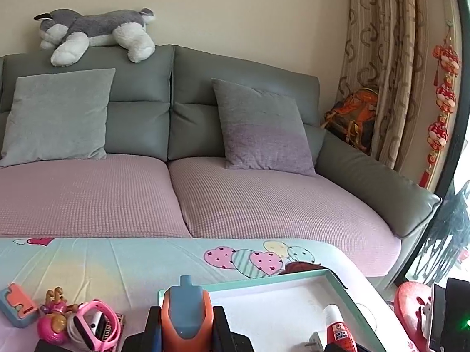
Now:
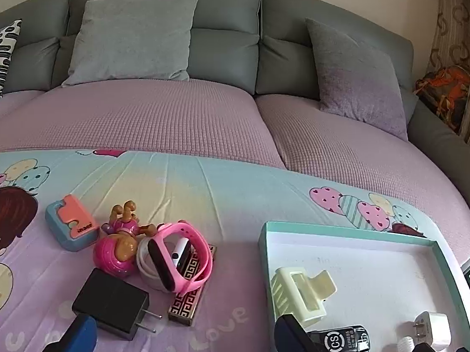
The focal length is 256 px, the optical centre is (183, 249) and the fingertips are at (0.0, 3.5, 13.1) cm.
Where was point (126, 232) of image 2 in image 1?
[58, 311]
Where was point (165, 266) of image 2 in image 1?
[85, 334]
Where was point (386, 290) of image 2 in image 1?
[276, 322]
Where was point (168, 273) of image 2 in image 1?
[88, 338]
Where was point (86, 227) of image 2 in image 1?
[29, 309]
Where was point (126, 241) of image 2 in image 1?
[58, 318]
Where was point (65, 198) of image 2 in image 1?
[10, 286]
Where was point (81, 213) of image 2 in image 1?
[24, 298]
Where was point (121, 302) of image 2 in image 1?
out of view
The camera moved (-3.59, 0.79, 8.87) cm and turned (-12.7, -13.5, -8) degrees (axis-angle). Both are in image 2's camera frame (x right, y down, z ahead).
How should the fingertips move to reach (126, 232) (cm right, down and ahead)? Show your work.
Same point in image 1: (58, 311)
Lens distortion: too large to triangulate
Estimated depth ~ 22.7 cm
Right of the camera = (x - centre x) * depth / focal length = (126 - 183) * 22.7 / 256 = -5.1 cm
Down from the camera = (y - centre y) * depth / focal length = (232 - 249) * 22.7 / 256 = -1.5 cm
Offset = (right, down, depth) - fingertips = (-5.1, -1.5, 22.7) - (0.0, 3.5, 13.1) = (-5.1, -5.0, 9.6) cm
Between the fingers? no
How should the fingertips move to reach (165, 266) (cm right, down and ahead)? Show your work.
Same point in image 1: (85, 334)
Lens distortion: too large to triangulate
Estimated depth ~ 19.5 cm
Right of the camera = (x - centre x) * depth / focal length = (165 - 183) * 19.5 / 256 = -1.4 cm
Down from the camera = (y - centre y) * depth / focal length = (266 - 249) * 19.5 / 256 = 1.3 cm
Offset = (right, down, depth) - fingertips = (-1.4, 1.3, 19.5) - (0.0, 3.5, 13.1) = (-1.4, -2.2, 6.4) cm
Between the fingers? no
